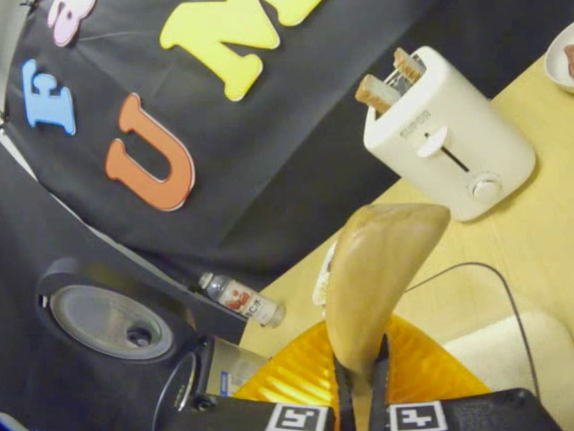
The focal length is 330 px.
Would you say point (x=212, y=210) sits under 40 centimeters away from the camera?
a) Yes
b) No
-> b
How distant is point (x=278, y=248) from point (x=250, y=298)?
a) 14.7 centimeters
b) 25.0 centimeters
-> b
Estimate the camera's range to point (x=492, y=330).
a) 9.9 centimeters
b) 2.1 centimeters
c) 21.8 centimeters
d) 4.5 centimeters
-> c
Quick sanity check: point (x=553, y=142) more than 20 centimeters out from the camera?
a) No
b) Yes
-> b
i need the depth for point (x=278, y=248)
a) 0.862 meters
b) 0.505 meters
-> a
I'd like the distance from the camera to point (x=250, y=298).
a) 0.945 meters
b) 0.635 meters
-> b
